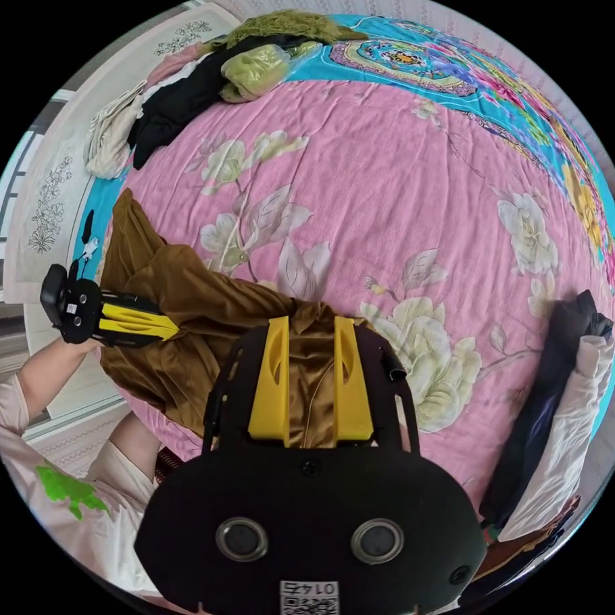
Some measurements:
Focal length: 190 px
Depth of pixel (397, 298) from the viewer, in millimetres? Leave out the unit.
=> 199
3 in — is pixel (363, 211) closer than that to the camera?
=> No
